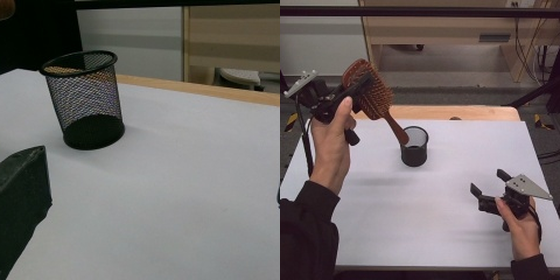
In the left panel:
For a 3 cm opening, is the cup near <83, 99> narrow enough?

No.

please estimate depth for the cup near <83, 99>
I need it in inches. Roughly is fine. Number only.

11

